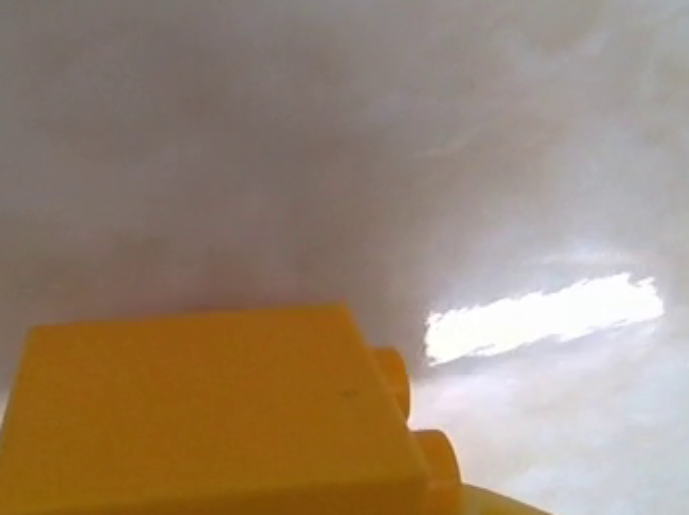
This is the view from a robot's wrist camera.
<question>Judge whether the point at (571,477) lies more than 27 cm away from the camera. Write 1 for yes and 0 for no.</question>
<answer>0</answer>
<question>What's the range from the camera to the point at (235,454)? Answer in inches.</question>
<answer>2.9 in</answer>
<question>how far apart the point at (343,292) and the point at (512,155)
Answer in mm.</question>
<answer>28 mm</answer>
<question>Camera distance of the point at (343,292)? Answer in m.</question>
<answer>0.108 m</answer>
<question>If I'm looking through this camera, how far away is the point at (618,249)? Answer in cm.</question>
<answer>11.3 cm</answer>
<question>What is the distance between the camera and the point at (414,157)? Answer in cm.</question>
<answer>10.3 cm</answer>
